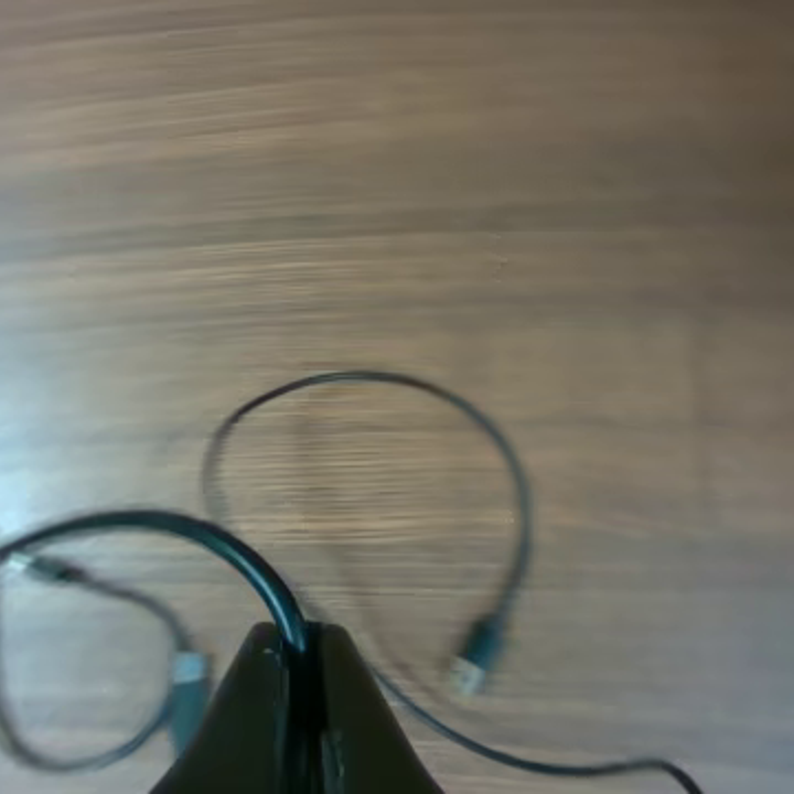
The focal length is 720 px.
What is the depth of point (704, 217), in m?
0.346
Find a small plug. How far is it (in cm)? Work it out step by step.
Pixel: (473, 662)
Edge pixels: (457, 693), (495, 621)
Span in pixels = √((495 − 457)² + (693 − 621)²) = 81 px
Actual span ≈ 3.5 cm
Depth = focal length × actual span / span in pixels = 720 × 3.5 / 81 = 31.1 cm
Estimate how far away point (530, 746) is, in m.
0.300
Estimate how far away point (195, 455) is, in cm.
34.5
